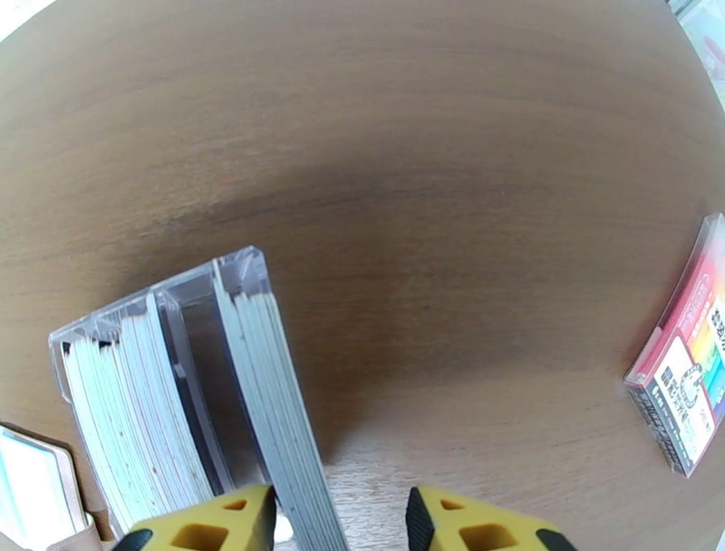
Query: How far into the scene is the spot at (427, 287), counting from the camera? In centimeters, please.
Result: Somewhere near 15.7 cm.
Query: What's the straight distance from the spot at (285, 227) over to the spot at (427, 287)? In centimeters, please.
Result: Around 6.4 cm.
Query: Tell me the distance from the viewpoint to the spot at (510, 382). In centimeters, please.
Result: That's 15.6 cm.
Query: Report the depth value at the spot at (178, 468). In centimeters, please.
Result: Maybe 9.3 cm.
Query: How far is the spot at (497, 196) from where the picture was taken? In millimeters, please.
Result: It's roughly 158 mm from the lens.
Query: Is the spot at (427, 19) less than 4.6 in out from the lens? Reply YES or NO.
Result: NO.
